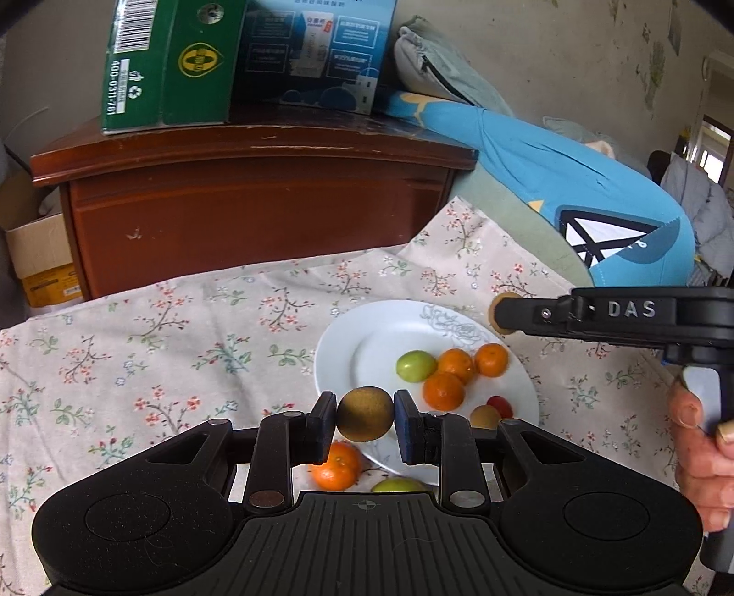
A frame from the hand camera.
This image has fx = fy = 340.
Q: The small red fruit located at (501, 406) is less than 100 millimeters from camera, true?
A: No
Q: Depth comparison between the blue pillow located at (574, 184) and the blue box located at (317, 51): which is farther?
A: Between the blue pillow located at (574, 184) and the blue box located at (317, 51), the object deeper in the scene is the blue box.
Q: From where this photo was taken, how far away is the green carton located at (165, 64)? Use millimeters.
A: The distance between the lens and the green carton located at (165, 64) is 178 millimeters.
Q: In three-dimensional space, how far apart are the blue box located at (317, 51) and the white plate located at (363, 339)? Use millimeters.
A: The actual distance between the blue box located at (317, 51) and the white plate located at (363, 339) is close to 452 millimeters.
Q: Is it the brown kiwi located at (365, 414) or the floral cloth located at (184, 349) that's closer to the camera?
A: The brown kiwi located at (365, 414) and the floral cloth located at (184, 349) differ in depth, and the closer of them is the brown kiwi.
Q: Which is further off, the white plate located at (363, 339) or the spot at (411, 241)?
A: Given the white plate located at (363, 339) and the spot at (411, 241), the farther one from the lens is the spot at (411, 241).
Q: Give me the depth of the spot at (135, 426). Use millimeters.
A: The camera is separated from the spot at (135, 426) by 200 millimeters.
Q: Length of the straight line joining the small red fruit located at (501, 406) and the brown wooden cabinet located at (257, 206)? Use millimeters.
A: The brown wooden cabinet located at (257, 206) lies at a distance from the small red fruit located at (501, 406) of about 293 millimeters.
